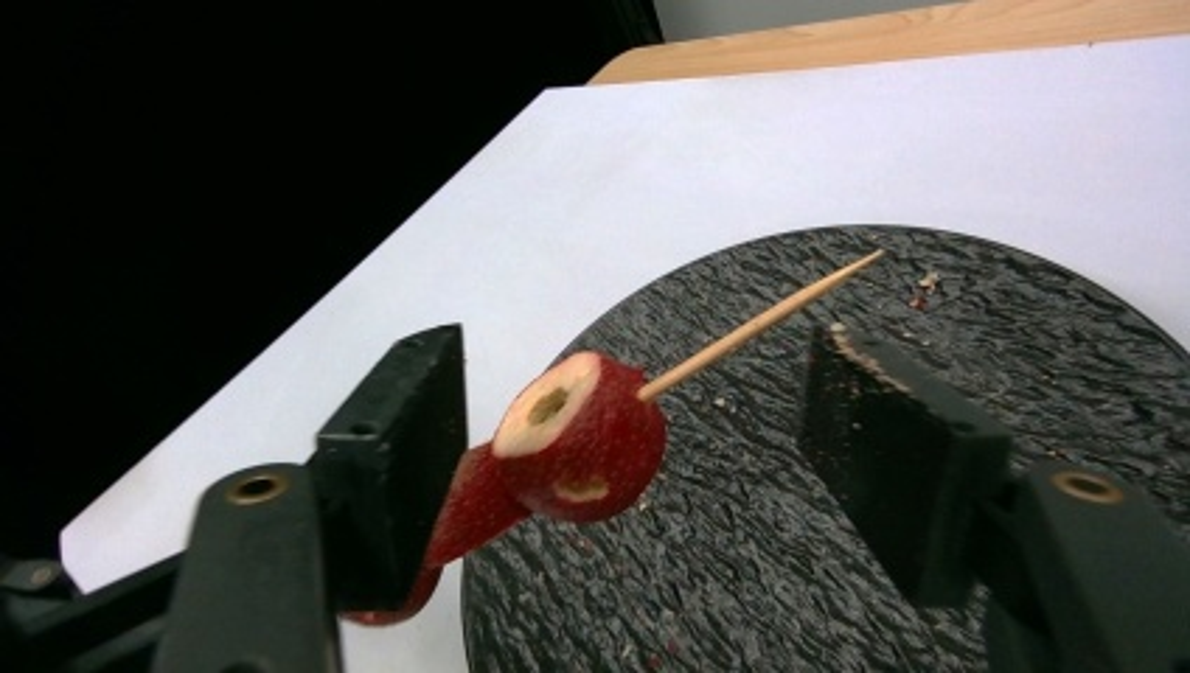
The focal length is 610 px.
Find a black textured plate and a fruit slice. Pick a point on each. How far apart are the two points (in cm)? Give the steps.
Black textured plate: at (728, 581), depth ~ 17.4 cm
Fruit slice: at (579, 433), depth ~ 10.8 cm
Gap across the image ~ 6.7 cm
Depth gap = 17.4 - 10.8 = 6.6 cm
Distance = sqrt(gap across the image**2 + depth gap**2) = sqrt(6.7**2 + 6.6**2) = 9.4 cm
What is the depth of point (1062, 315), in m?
0.17
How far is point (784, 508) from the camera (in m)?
0.18
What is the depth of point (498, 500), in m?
0.12
